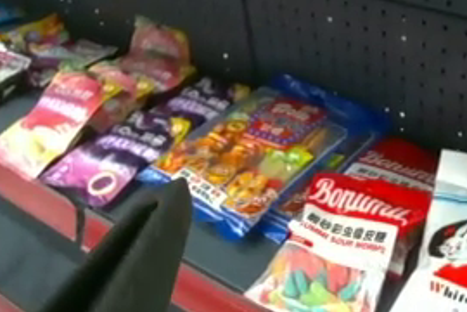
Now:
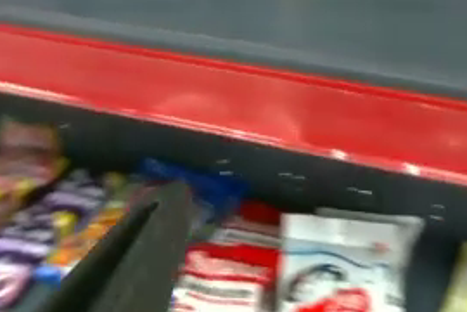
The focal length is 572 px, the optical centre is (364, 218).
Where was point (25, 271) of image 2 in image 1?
[130, 172]
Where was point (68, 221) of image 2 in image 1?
[183, 128]
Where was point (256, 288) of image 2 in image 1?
[394, 233]
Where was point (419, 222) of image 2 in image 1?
out of view
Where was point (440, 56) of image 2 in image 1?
out of view
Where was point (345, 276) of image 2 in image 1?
out of view
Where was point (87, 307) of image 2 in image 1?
on the gripper
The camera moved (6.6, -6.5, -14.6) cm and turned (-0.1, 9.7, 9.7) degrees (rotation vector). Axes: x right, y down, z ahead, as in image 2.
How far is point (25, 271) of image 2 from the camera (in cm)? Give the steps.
Same point in image 1: (130, 172)
Lens distortion: small
Corrected for the turn = (130, 172) rotated by (0.1, -9.7, -9.7) degrees = (3, 219)
Parallax in y = 219 - 271 = -52 px
Pixels from centre = 219 - 218 = 1 px
Depth = (focal length * move down - pixels from centre * move ahead) / parallax = (572 * (-6.5) - 1 * (-14.6)) / (-52) = (-3718 - (-14.6)) / (-52) = -3703.4 / (-52) = 71.2 cm
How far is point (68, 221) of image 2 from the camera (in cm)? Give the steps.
Same point in image 1: (183, 128)
Lens distortion: small
Corrected for the turn = (183, 128) rotated by (0.1, -9.7, -9.7) degrees = (56, 163)
Parallax in y = 163 - 221 = -58 px
Pixels from centre = 163 - 218 = -55 px
Depth = (focal length * move down - pixels from centre * move ahead) / parallax = (572 * (-6.5) - (-55) * (-14.6)) / (-58) = (-3718 - 803) / (-58) = -4521 / (-58) = 77.9 cm
